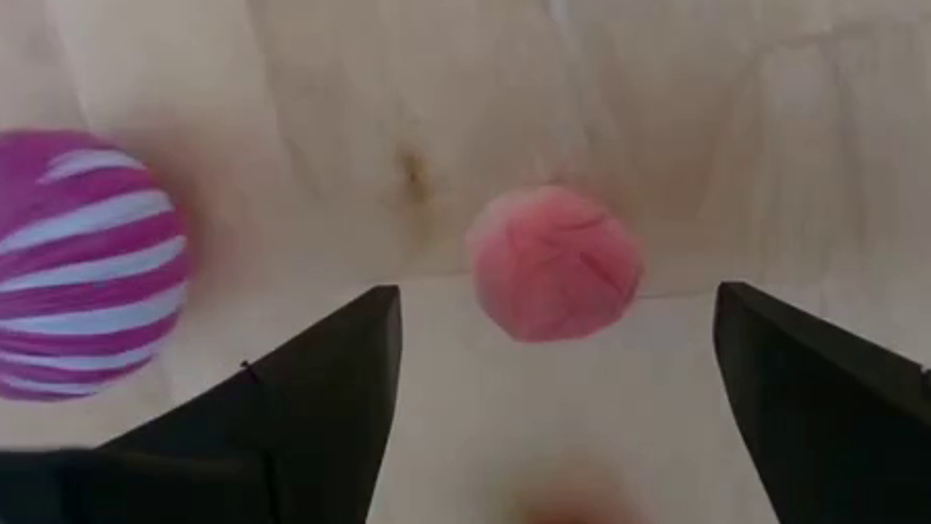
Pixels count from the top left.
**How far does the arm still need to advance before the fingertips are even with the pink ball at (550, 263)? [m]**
0.007 m

